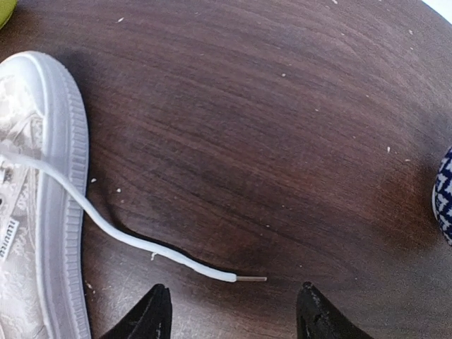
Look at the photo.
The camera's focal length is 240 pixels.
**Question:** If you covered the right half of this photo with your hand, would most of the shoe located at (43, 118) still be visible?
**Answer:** yes

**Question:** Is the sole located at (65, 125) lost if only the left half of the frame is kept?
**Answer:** no

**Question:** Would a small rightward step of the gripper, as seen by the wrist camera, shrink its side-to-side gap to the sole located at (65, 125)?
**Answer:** no

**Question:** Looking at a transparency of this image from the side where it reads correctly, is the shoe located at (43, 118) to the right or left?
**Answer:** left

